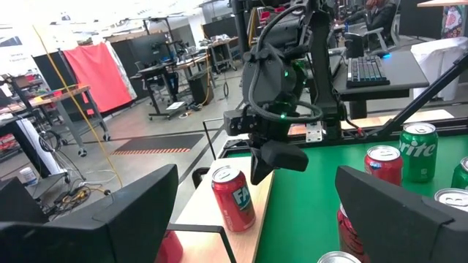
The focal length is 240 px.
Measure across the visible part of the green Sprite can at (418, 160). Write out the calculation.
Physical size ≈ 13.1 cm
Edges: (418, 123), (418, 182)
Size in the image = 182 - 123 = 59 px
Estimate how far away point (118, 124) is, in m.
4.915
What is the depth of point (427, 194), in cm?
48.8
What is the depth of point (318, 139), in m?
0.764
